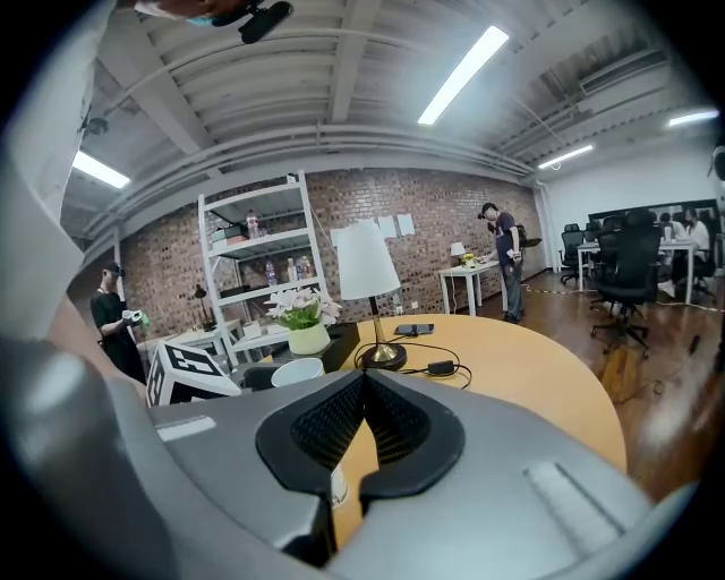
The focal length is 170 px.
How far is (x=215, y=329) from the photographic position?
1374 mm

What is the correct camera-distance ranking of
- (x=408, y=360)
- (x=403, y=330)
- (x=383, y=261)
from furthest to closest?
(x=403, y=330) → (x=408, y=360) → (x=383, y=261)

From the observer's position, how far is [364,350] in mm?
561

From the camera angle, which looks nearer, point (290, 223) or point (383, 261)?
point (383, 261)

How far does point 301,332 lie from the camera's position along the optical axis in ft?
1.511

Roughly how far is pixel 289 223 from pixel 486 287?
3237 millimetres

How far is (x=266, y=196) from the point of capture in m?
1.285

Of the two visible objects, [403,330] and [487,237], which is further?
[487,237]

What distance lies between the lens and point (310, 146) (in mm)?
1592

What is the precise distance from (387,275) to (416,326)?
334mm

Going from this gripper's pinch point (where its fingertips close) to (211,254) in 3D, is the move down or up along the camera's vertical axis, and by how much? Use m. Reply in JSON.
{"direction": "up", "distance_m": 0.314}

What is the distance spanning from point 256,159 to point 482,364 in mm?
2710

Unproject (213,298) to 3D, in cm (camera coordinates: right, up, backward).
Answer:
(-125.6, -10.5, -113.9)

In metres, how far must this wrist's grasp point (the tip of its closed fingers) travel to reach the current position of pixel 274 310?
0.440

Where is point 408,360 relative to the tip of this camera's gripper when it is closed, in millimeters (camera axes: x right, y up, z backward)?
(126, -155, -338)

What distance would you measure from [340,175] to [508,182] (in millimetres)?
3720

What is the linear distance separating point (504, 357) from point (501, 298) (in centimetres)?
302.7

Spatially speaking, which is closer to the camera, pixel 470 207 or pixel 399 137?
pixel 399 137

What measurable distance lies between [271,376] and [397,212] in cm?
231.2

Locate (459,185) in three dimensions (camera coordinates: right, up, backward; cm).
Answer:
(159.0, 170.7, -244.1)

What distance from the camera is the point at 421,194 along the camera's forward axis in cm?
225.6

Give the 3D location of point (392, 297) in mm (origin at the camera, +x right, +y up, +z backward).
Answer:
(352, -150, -2198)

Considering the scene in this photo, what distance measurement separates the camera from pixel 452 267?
2436 millimetres

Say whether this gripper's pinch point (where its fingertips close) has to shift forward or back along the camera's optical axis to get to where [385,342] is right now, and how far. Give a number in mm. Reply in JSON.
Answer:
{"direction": "forward", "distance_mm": 351}

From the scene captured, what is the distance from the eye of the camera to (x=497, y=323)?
50.6cm

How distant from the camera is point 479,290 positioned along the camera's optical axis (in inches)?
99.71

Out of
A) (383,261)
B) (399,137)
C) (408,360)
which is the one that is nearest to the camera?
(383,261)
